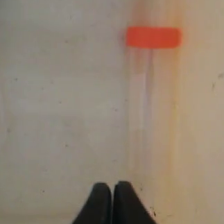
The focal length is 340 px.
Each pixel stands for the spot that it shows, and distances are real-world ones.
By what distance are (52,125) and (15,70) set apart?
1.80 inches

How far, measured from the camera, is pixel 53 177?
25.5cm

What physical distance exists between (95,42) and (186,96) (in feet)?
0.240

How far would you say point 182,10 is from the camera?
223 mm

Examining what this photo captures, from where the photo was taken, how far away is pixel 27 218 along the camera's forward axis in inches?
10.22

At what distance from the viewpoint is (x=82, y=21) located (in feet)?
0.774

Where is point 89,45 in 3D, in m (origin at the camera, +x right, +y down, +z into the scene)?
(-0.016, -0.046, 0.239)

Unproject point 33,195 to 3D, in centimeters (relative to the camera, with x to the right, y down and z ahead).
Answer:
(-5.9, 6.2, 25.6)

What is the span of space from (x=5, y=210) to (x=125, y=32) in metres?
0.158

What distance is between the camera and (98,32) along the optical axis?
9.39 inches

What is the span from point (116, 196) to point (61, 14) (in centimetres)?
16.2

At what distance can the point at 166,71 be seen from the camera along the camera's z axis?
0.242m

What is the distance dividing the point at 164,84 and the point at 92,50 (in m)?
0.057

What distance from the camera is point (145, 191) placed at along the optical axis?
0.266m

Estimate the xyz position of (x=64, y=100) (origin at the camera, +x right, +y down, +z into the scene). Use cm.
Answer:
(-3.4, -0.8, 24.5)

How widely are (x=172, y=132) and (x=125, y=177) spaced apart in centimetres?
5.1

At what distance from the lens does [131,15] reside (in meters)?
0.238

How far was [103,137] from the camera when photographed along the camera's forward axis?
0.253 m
